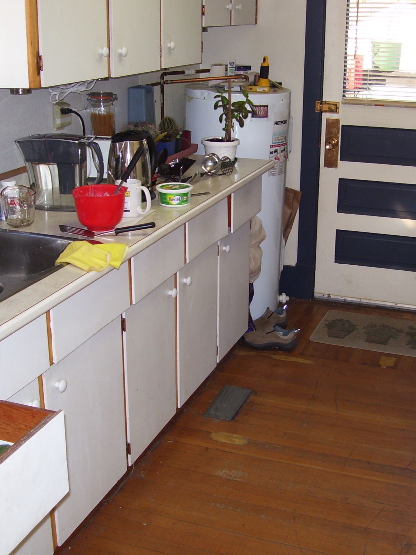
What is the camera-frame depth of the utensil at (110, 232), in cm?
248.6
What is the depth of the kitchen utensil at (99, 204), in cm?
250.5
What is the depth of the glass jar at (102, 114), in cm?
321.8
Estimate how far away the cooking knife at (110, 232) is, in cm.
248.6
